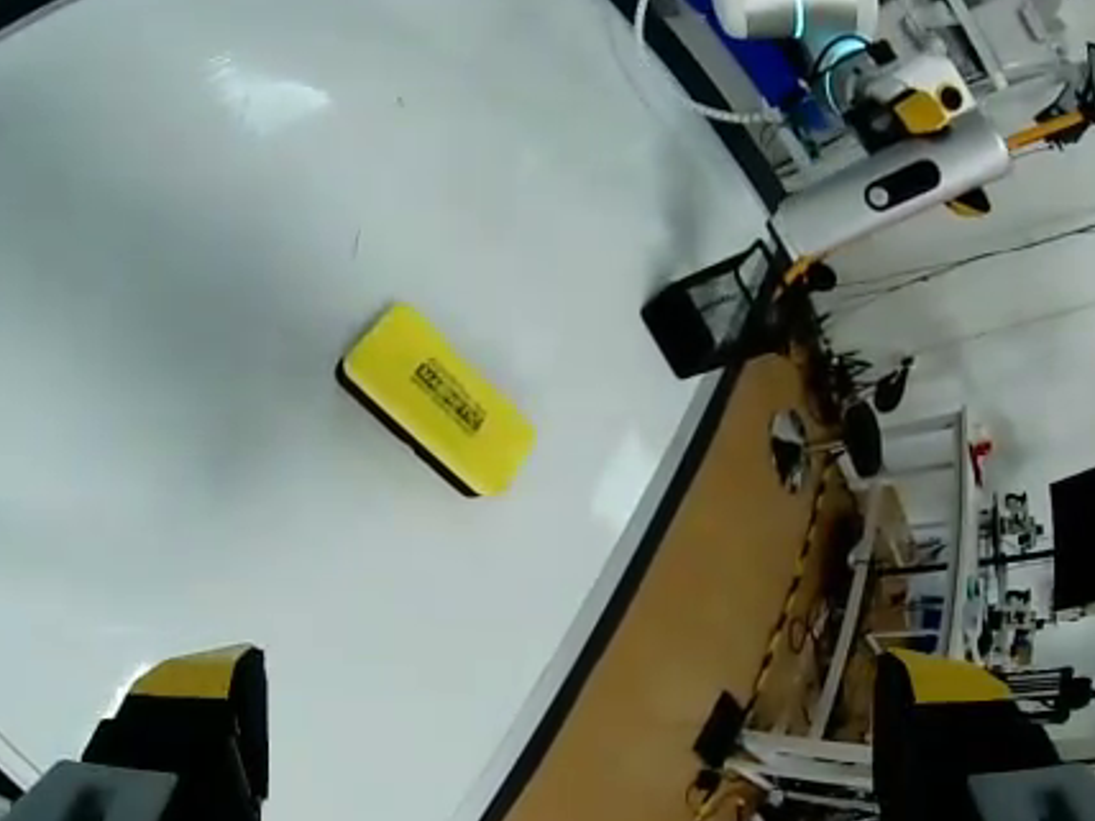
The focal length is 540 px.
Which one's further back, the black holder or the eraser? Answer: the black holder
